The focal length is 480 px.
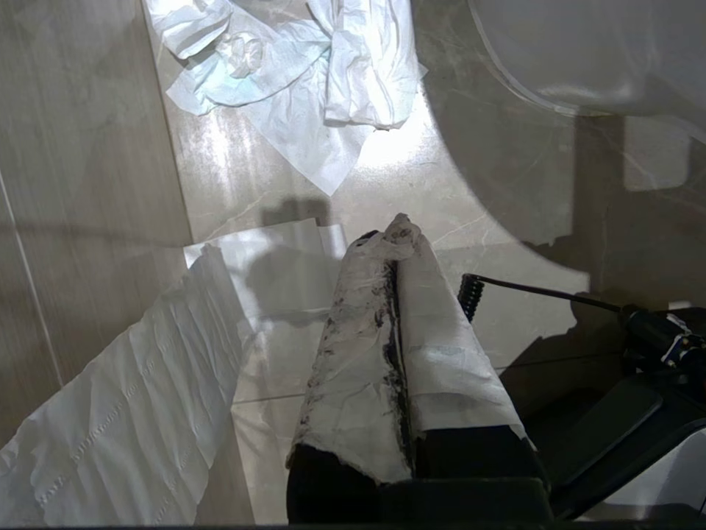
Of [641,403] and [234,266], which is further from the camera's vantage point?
[234,266]

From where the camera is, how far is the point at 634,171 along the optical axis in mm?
529

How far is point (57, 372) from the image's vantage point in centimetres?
30.0

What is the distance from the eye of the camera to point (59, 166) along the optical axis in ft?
1.078

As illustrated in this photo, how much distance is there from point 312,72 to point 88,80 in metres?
0.228

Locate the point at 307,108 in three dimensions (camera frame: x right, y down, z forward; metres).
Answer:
(-0.051, -0.174, 0.535)

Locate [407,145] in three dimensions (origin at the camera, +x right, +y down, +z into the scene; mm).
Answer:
(61, -135, 544)

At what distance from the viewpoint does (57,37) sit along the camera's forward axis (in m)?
0.345

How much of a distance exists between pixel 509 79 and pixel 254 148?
293 mm

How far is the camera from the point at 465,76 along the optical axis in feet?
1.735

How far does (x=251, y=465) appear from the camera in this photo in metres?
0.645

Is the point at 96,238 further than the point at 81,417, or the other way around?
the point at 96,238

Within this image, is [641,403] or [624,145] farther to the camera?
[624,145]

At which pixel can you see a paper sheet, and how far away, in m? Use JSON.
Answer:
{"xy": [114, 413], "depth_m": 0.194}

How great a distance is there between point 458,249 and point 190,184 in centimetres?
32.0

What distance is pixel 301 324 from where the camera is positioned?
596 mm

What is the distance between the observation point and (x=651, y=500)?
0.357 metres

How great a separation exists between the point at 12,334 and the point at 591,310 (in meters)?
0.578
